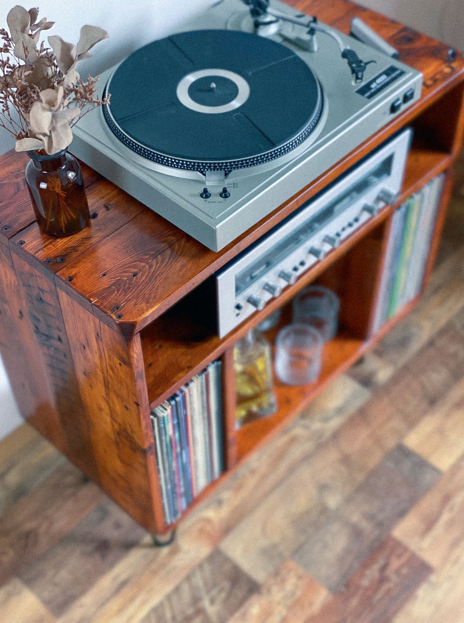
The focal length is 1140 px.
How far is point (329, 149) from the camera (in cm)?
168.9
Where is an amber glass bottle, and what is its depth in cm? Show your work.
Position in the image: (57, 193)
Edge pixels: (46, 154), (69, 235)
Apparent size = √((69 − 46)² + (235 − 154)²) = 84 px
True size ≈ 11.5 cm
Distance = focal length × true size / apparent size = 1140 × 11.5 / 84 = 156.1 cm
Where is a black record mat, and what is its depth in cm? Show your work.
Position in the image: (213, 101)
Edge pixels: (103, 106), (321, 99)
Apparent size = √((321 − 103)² + (106 − 99)²) = 218 px
True size ≈ 32.3 cm
Distance = focal length × true size / apparent size = 1140 × 32.3 / 218 = 168.9 cm
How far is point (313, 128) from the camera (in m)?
1.684
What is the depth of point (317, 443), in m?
2.170
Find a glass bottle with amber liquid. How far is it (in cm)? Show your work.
Position in the image: (254, 379)
Edge pixels: (252, 329), (252, 421)
Apparent size = 421 − 329 = 92 px
True size ≈ 17.0 cm
Distance = focal length × true size / apparent size = 1140 × 17.0 / 92 = 210.7 cm
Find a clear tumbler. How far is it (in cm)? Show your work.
Position in the image: (298, 354)
Edge pixels: (296, 384), (300, 322)
Apparent size = √((300 − 296)² + (384 − 322)²) = 62 px
True size ≈ 11.7 cm
Distance = focal length × true size / apparent size = 1140 × 11.7 / 62 = 215.1 cm
